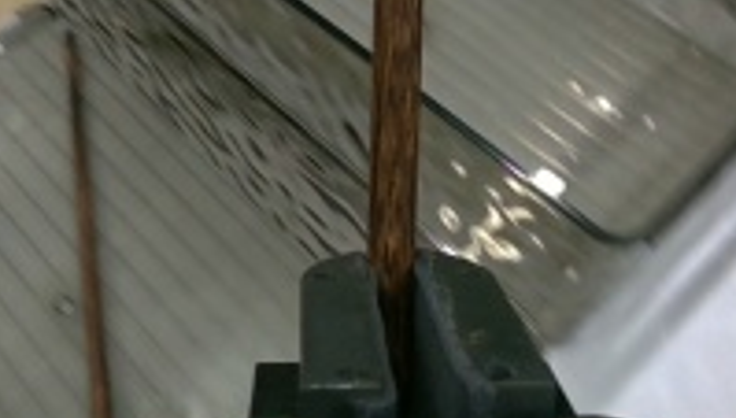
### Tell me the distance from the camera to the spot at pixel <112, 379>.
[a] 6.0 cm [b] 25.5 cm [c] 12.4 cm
[b] 25.5 cm

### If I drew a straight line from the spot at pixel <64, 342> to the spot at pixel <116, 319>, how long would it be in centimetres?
1.8 cm

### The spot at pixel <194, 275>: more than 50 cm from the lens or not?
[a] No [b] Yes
[a] No

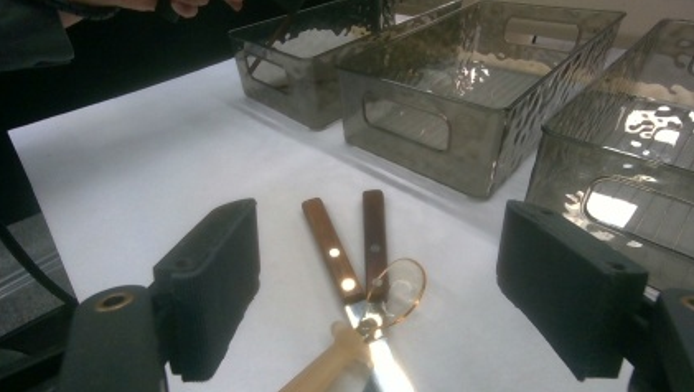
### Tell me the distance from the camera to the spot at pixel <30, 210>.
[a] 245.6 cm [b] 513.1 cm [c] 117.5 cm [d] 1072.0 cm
[c] 117.5 cm

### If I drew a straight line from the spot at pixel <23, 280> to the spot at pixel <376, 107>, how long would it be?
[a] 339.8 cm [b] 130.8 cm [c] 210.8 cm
[b] 130.8 cm

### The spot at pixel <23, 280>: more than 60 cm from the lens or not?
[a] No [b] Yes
[b] Yes

